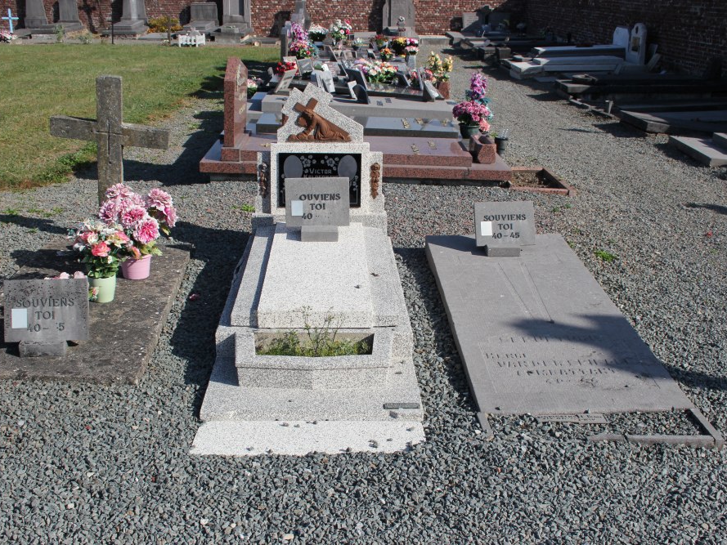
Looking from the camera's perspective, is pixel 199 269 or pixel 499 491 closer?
pixel 499 491

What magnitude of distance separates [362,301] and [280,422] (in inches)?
44.5

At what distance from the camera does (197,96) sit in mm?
15764

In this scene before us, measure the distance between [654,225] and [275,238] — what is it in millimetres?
4628

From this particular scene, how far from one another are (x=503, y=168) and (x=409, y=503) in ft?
21.4

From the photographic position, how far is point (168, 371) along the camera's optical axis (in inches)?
194

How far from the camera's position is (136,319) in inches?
211

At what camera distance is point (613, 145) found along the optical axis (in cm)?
1224

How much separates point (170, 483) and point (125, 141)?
4.03 m

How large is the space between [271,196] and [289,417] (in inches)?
112

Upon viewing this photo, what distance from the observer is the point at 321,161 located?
6.75 metres

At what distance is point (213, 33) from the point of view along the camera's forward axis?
2775 cm

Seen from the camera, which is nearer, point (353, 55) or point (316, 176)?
point (316, 176)

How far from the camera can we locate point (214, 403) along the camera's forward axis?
14.8ft

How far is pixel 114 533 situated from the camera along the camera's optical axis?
137 inches

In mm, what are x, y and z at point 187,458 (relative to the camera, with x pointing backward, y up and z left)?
(-4045, -1065, 1004)

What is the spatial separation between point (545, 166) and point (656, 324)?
5.37 meters

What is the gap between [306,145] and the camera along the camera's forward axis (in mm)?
6666

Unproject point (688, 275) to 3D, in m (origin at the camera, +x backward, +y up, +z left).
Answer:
(-6.77, -0.03, -3.13)

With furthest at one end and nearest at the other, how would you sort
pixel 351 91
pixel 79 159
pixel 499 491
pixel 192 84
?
1. pixel 192 84
2. pixel 351 91
3. pixel 79 159
4. pixel 499 491

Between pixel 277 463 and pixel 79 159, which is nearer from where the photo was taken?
pixel 277 463

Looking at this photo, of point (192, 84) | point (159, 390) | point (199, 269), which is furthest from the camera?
point (192, 84)

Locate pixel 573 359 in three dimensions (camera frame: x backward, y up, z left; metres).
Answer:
(-5.10, -0.63, -1.52)
